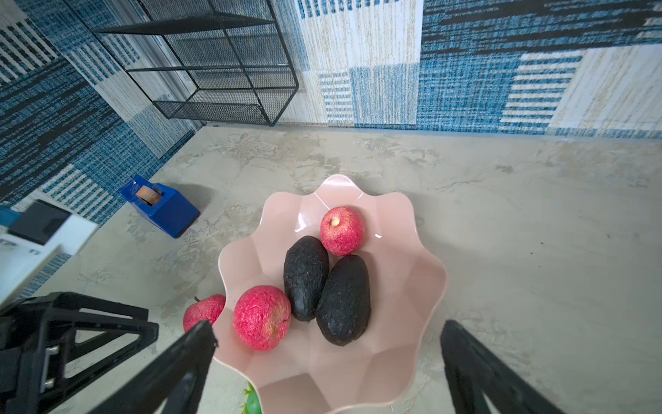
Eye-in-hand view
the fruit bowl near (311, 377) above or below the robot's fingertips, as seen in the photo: below
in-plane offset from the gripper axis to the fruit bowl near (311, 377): left by 13 millimetres / down by 151 millimetres
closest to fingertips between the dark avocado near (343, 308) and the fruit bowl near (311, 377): the dark avocado
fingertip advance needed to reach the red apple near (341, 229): 170 millimetres
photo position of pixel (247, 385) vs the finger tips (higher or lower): lower
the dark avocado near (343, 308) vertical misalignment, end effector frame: down by 99 millimetres
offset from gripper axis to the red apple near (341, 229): right by 19 millimetres / down by 60 millimetres
